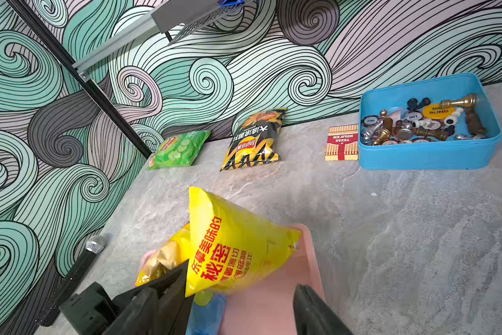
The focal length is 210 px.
The yellow bag seen at x=173, y=253, relative to the gripper: left side or right side? Answer in a sentence.
Aligning the TCP with the yellow bag seen at x=173, y=253 requires a shift to the left.
How much further along its pointing direction must the tool tip go to reach the level of the yellow bag seen at x=173, y=253? Report lengths in millimetres. Answer in a sentence.
Looking down the gripper's axis, the fingertips are behind the yellow bag seen at x=173, y=253 by 108 mm.
